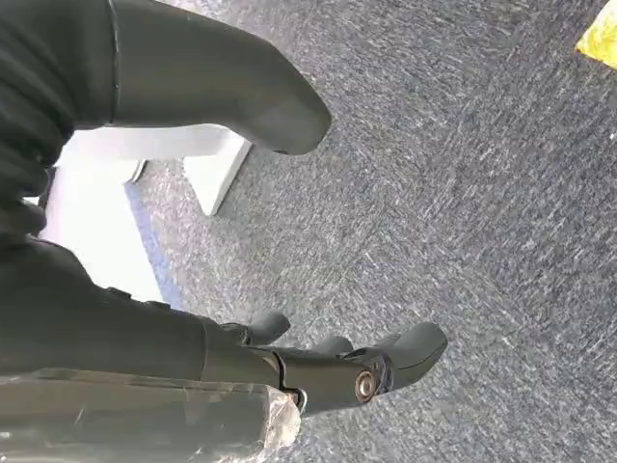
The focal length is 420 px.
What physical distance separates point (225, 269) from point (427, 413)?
724 mm

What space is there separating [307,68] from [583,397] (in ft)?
2.899

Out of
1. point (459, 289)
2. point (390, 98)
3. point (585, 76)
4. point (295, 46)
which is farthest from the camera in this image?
point (295, 46)

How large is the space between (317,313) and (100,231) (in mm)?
1553

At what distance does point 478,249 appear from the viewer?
0.663 metres

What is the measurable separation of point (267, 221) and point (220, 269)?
0.259m

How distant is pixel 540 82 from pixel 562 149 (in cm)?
11.4

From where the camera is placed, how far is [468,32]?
713 millimetres

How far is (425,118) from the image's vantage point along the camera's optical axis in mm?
764

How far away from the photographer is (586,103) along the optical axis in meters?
0.564

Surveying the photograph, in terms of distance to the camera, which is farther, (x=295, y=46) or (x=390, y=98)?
(x=295, y=46)

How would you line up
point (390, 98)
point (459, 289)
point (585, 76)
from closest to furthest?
point (585, 76) → point (459, 289) → point (390, 98)

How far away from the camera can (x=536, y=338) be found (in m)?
0.583

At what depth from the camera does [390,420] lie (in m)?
0.758

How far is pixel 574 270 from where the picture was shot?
555 millimetres

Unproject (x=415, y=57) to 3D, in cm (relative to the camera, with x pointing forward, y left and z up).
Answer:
(79.5, -20.6, 33.7)

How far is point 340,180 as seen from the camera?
0.913 metres

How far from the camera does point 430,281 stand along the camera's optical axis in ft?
2.378

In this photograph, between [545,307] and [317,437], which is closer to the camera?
[545,307]

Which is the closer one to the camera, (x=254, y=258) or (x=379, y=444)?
(x=379, y=444)

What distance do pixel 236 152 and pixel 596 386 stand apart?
38.77 inches

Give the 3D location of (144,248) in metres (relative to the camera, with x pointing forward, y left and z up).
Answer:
(1.692, 0.649, -0.067)

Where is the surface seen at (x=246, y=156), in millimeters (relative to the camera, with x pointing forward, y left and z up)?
(1199, 174, 212)
